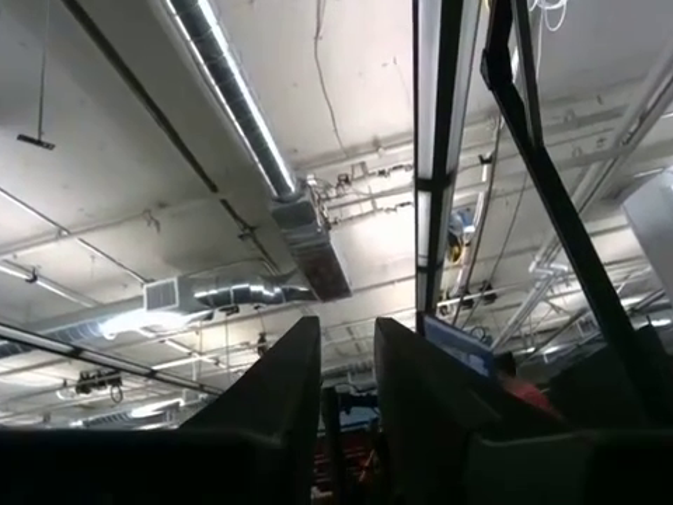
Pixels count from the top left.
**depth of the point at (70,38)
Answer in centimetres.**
roughly 140.5 centimetres

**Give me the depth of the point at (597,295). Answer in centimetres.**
roughly 68.8 centimetres

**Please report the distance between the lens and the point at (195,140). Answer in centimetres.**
roughly 193.0 centimetres

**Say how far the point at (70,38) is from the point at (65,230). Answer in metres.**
roughly 1.120 metres

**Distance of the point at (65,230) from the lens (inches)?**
roughly 87.0 inches

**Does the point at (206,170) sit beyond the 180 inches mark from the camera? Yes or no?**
no

